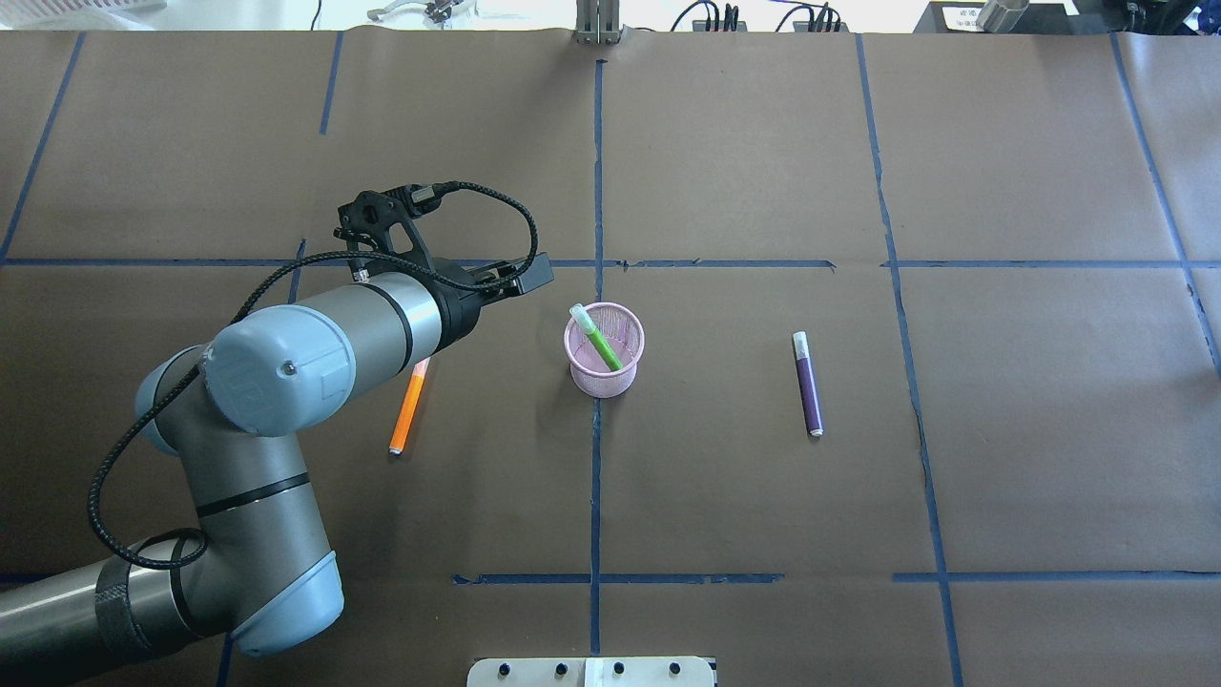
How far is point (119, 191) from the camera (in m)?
0.93
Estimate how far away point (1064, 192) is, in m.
0.94
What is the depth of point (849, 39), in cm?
103.9
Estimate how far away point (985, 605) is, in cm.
75.4
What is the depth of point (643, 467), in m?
0.80
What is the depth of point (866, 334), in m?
0.86
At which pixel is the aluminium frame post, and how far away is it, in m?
(597, 21), 0.992 m
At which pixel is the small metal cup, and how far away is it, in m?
(1000, 16), 1.076 m
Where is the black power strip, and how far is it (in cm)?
(712, 22), 113.3 cm
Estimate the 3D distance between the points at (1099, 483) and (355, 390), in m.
0.84
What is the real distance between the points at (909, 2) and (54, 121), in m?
1.40
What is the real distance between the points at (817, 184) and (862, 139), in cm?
11.0
